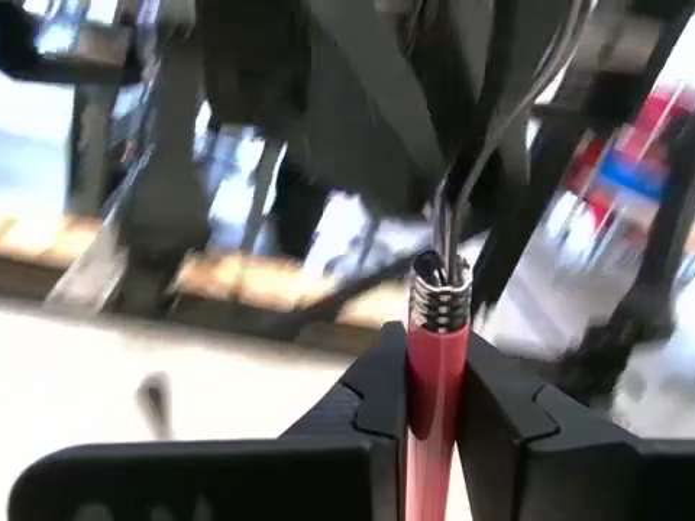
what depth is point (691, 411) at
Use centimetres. 219.5
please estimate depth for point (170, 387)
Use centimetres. 46.8
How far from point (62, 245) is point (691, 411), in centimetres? 273.4
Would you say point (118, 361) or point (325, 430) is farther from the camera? point (118, 361)
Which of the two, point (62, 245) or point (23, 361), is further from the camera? point (62, 245)
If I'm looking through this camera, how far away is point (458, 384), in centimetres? 8.5
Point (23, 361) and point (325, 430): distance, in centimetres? 48.3
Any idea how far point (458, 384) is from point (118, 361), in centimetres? 46.7
